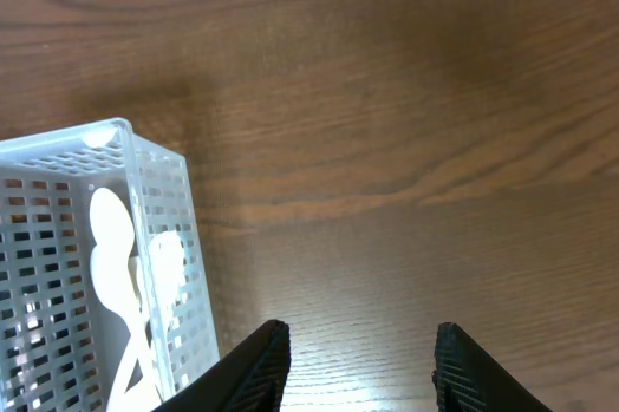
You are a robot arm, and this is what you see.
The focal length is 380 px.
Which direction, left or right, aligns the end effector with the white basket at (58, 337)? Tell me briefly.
Left, no doubt.
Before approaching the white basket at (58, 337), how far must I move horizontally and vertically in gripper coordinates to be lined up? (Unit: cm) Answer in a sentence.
Move the gripper 24.2 centimetres left and 14.6 centimetres down.
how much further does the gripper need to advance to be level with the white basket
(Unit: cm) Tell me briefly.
Approximately 16.0 centimetres.
